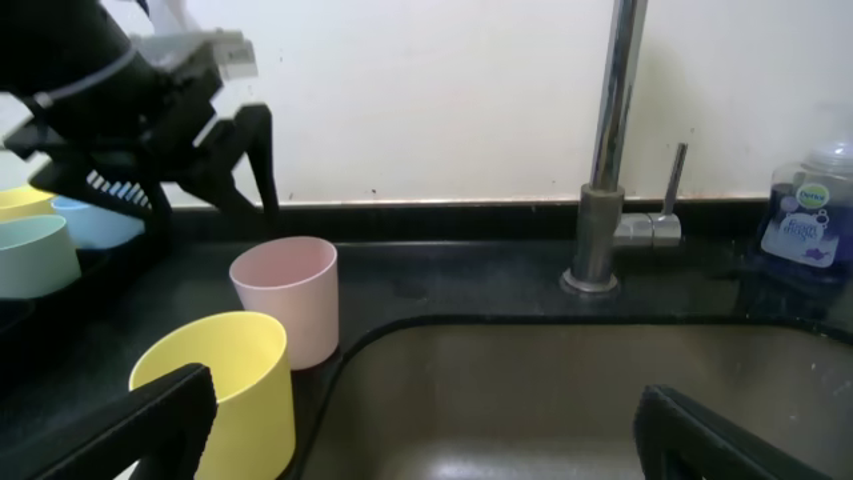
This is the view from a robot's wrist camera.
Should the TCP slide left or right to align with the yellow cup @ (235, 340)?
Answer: Left for the yellow cup @ (235, 340).
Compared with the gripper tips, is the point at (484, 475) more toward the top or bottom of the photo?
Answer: The point at (484, 475) is nearer the bottom of the photo than the gripper tips.
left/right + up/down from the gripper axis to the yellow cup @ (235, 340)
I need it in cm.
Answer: The gripper should go 12.2 cm left and 10.6 cm down.
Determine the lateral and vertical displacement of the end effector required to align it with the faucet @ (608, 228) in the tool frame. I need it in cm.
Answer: To line the gripper up with the faucet @ (608, 228) in its own frame, it should move 16.1 cm right and 9.8 cm down.
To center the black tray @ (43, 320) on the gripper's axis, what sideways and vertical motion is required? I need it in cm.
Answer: In the gripper's frame, pointing the fingers straight at the black tray @ (43, 320) calls for a shift of 32.3 cm left and 15.1 cm down.
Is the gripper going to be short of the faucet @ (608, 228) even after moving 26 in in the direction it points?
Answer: No.
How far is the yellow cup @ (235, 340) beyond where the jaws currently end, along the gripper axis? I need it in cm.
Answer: 14.0 cm along the approach axis.
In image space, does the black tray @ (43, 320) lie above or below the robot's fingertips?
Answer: The black tray @ (43, 320) appears above the robot's fingertips in the photo.
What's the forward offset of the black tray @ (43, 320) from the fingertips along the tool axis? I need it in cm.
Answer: About 21.2 cm.
